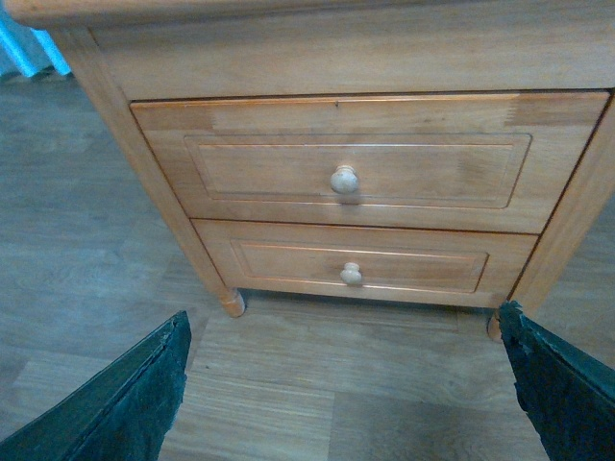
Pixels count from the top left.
In this picture, how far from the camera is pixel (135, 312)?
[A] 313.0 cm
[B] 67.6 cm
[C] 673.6 cm
[D] 145.5 cm
Answer: [B] 67.6 cm
Can you tell how far pixel (30, 439) is from the camera?
[A] 6.1 cm
[B] 11.5 cm
[C] 3.2 cm
Answer: [A] 6.1 cm
Along the viewing direction, how far away is pixel (267, 352)?
[A] 87.6 cm
[B] 59.1 cm
Answer: [B] 59.1 cm
Pixel (474, 39) vs pixel (354, 402): is the first one nearer the camera?
[A] Yes
[B] No
Answer: [A] Yes
Pixel (358, 161) or pixel (229, 301), which one's closer?
[A] pixel (229, 301)
[B] pixel (358, 161)
Answer: [B] pixel (358, 161)
What's the 3D distance pixel (267, 352) to pixel (358, 161)?
[A] 17.3 cm
[B] 172.3 cm
[C] 37.2 cm
[D] 80.1 cm
Answer: [C] 37.2 cm
